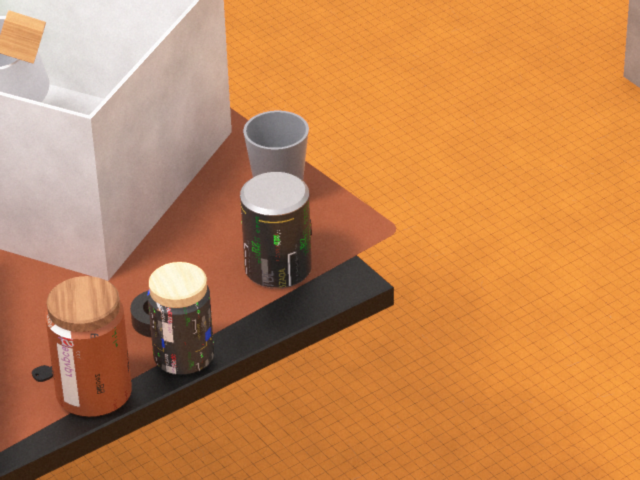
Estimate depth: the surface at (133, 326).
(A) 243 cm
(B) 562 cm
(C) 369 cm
(A)
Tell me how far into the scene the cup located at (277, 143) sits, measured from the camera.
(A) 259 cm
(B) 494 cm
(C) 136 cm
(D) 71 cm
(A)
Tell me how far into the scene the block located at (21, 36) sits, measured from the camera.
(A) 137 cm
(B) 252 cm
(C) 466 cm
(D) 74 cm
(B)
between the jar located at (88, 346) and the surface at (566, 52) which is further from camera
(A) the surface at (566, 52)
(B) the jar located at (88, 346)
(A)
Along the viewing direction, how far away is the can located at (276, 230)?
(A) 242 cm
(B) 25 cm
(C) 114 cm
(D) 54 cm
(A)
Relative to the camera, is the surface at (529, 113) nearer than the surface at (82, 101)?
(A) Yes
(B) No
(B)
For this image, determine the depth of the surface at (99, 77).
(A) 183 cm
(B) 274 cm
(B)
